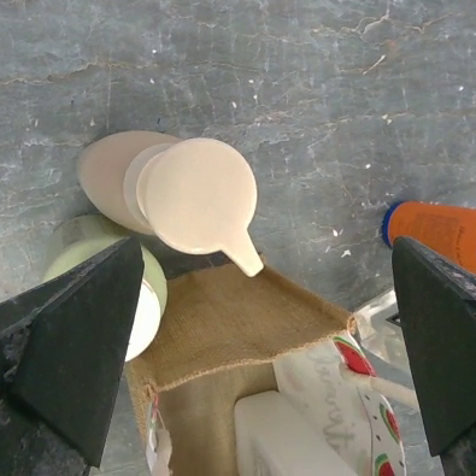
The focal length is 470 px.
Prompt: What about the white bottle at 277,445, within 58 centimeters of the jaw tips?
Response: Yes.

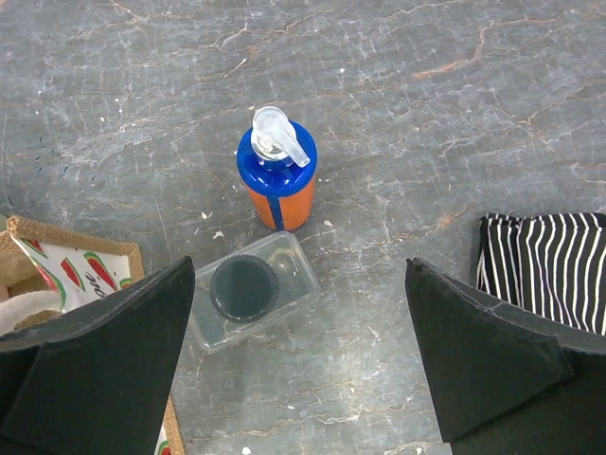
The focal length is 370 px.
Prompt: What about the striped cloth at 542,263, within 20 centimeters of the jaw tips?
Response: No.

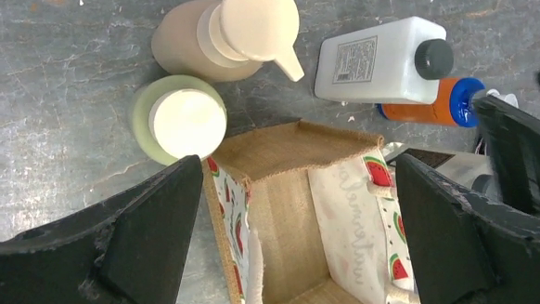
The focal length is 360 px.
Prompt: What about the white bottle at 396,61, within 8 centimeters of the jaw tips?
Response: No.

